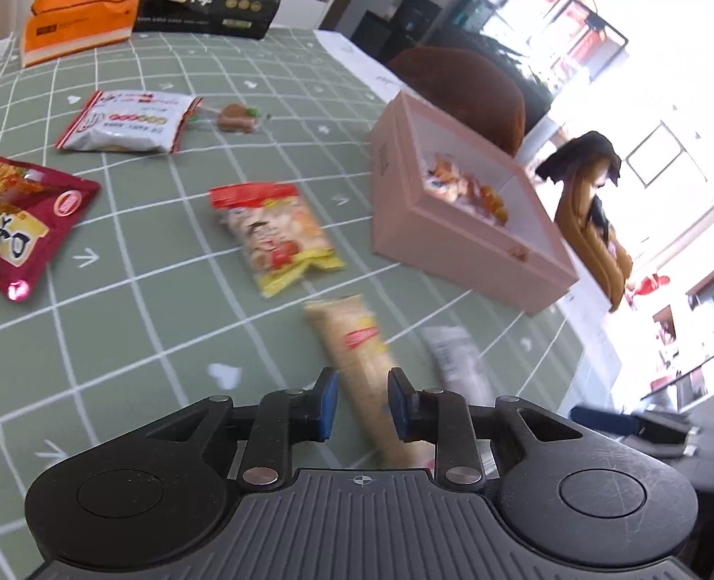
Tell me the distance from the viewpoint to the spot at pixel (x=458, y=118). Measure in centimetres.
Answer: About 89.8cm from the camera.
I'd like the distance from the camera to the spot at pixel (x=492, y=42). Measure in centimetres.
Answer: I'd say 171.3cm.
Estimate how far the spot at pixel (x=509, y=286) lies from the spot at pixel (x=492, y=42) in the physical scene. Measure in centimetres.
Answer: Around 230.0cm, point to point.
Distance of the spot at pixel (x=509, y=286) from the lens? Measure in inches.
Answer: Its depth is about 11.5in.
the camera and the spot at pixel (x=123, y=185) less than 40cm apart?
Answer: Yes
